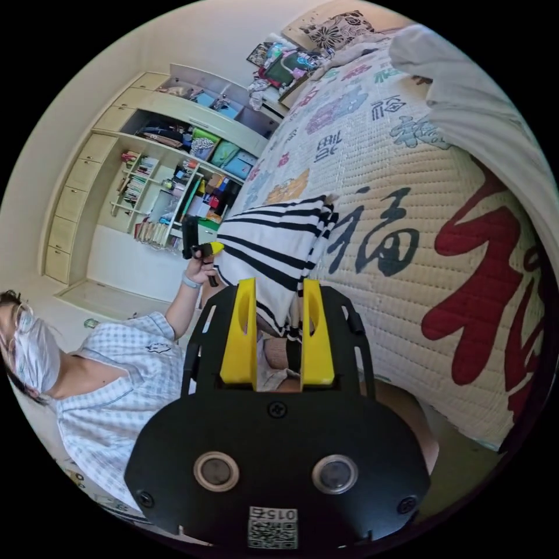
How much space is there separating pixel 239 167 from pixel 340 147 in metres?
2.35

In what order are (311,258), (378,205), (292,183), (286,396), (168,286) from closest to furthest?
(286,396)
(378,205)
(311,258)
(292,183)
(168,286)

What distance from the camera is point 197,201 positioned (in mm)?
1942

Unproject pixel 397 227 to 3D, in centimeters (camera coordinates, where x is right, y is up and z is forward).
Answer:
(9.7, 4.4, 10.9)

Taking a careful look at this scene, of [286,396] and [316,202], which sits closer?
[286,396]

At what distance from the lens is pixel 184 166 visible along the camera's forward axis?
5.304 feet

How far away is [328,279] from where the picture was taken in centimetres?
15.8

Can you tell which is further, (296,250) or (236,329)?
(296,250)

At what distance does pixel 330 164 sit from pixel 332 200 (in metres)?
0.08

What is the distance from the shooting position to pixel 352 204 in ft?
0.51

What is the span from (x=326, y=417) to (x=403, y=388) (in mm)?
104

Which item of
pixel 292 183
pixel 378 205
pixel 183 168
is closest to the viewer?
pixel 378 205

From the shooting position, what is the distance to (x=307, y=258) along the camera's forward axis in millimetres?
174

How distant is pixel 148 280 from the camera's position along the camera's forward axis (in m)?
2.03

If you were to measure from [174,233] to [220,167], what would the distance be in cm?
106.3

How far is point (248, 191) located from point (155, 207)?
213.6 centimetres

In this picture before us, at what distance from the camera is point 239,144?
5.605 feet

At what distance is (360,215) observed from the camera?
0.472 feet

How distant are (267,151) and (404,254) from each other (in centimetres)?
71.7

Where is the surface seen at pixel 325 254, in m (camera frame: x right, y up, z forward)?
(0.049, 0.030, 0.168)

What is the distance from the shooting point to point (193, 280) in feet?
1.43

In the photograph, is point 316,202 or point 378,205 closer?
point 378,205

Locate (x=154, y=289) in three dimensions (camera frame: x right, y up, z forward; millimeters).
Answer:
(-1935, -110, 2104)
